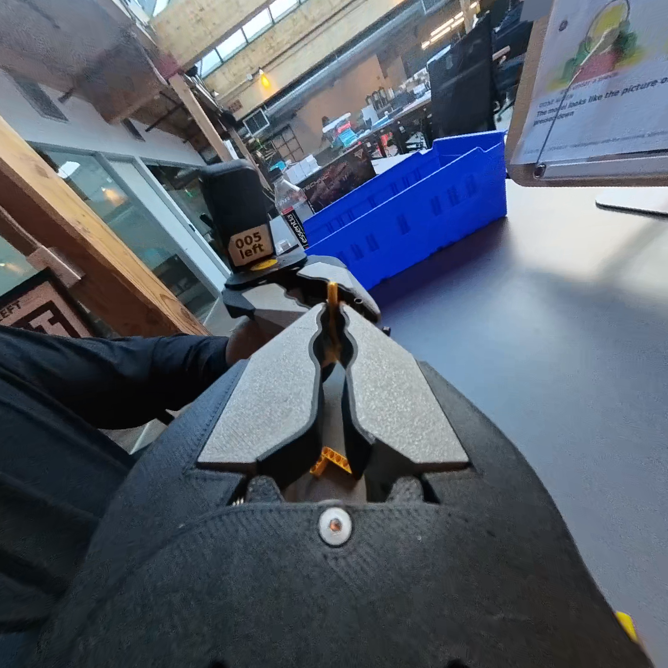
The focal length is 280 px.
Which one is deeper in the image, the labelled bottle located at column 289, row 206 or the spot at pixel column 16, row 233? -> the spot at pixel column 16, row 233
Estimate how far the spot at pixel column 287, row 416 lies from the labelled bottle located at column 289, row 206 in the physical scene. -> roughly 61.8 cm
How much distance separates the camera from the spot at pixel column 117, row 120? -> roughly 407.3 cm
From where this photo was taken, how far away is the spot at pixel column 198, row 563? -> roughly 4.5 cm
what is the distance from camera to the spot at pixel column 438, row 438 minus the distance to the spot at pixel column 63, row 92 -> roughly -342.4 cm
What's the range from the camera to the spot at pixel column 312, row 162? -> roughly 341.7 cm
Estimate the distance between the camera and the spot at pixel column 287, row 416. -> roughly 7.5 cm
